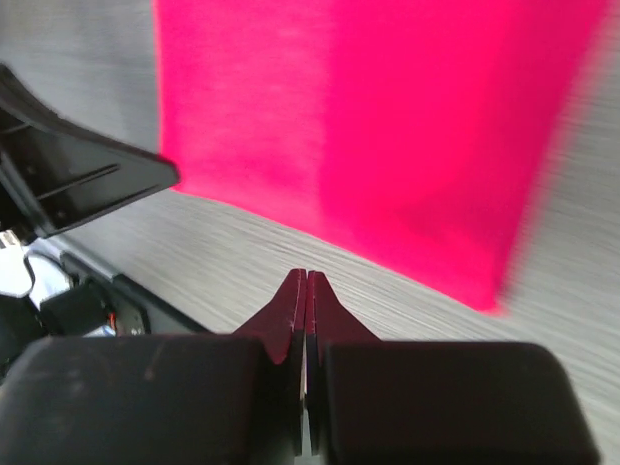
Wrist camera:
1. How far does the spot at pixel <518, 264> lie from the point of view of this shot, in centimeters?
about 16.4 cm
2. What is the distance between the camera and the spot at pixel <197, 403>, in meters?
about 0.031 m
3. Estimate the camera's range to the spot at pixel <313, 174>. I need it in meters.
about 0.211 m
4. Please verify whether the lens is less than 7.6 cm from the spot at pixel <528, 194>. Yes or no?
no
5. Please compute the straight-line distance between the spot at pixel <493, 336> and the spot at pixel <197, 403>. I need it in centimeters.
about 18.5 cm
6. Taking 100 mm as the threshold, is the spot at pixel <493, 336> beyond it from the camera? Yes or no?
yes
